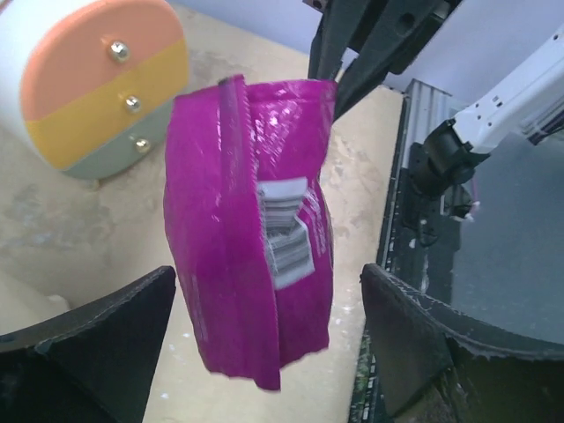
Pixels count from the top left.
(1) distance camera the spot at pixel <424, 375>
[m] Reply in plain English.
Solution: Somewhere near 0.080 m.
(2) Is it more than 0.3 m from the camera to the spot at pixel <110, 147>? Write 1 for yes and 0 for no.
Solution: 1
(3) Estimate the distance between the camera and the spot at pixel <333, 73>. [m] Reply in plain English.
Solution: It's 0.174 m away.
